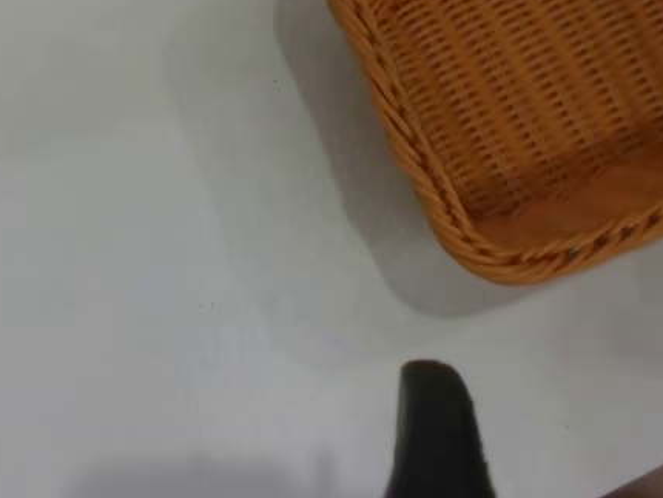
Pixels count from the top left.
Question: the depth at the point at x=432, y=255? Report lengths in millimetres. Digits only.
Answer: 474

Question: Depth estimate for the point at x=312, y=343, please. Report lengths in millimetres. Digits only.
Answer: 456

Question: How far back from the lens is the point at x=65, y=14? Report lengths in millimetres. Digits only.
Answer: 475

Question: The point at x=360, y=466 or the point at x=475, y=68: which one is farther away from the camera?
Answer: point at x=475, y=68

Question: Has the point at x=498, y=125 got more than 1000 mm of space between it and the camera?
Answer: Nope.

Question: Please give distance of the point at x=498, y=125 from the point at x=432, y=255. Report lengths in millimetres. Digits only.
Answer: 73

